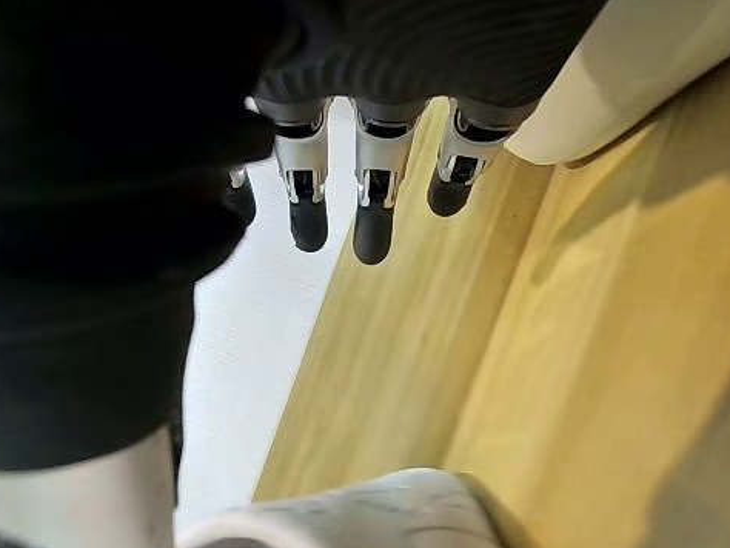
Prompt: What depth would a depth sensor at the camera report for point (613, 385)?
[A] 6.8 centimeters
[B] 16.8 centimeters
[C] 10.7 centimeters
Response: A

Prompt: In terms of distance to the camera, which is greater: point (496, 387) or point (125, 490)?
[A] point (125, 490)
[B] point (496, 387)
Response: B

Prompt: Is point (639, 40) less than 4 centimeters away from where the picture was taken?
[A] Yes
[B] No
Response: B

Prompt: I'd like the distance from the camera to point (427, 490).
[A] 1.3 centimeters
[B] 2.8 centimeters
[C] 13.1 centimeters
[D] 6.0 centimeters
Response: C

